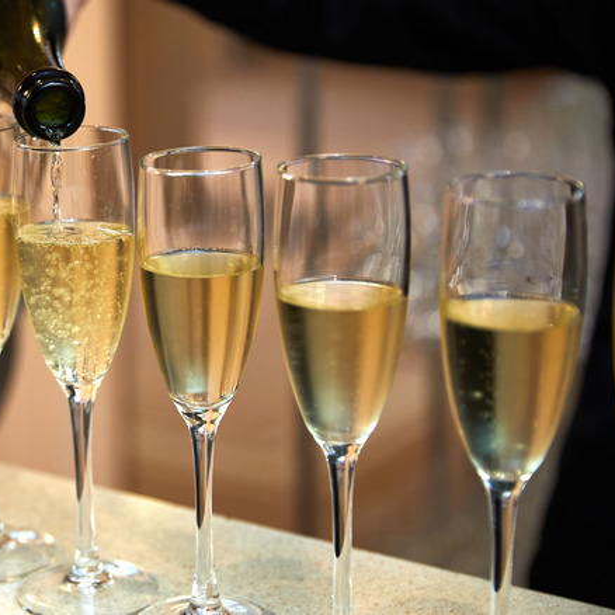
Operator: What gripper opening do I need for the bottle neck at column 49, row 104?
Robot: 29 mm
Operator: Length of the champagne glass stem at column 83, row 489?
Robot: 86 mm
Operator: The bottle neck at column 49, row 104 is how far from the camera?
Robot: 725 mm
